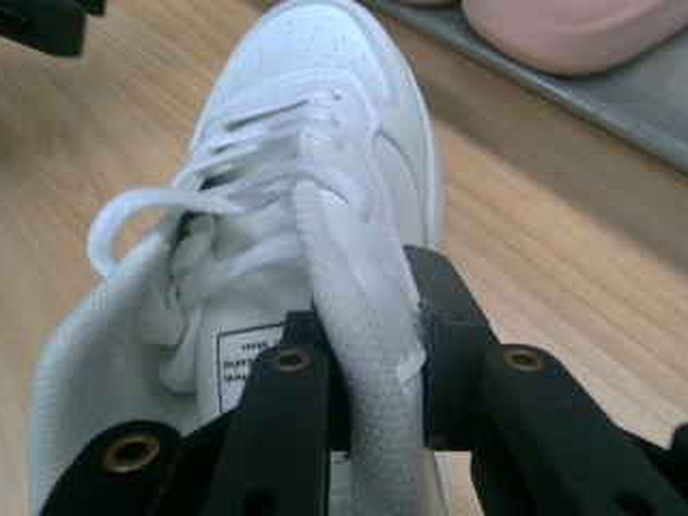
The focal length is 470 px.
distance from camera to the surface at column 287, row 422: 6 cm
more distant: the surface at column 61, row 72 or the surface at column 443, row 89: the surface at column 61, row 72
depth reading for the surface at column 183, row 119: 26 cm
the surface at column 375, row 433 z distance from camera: 7 cm
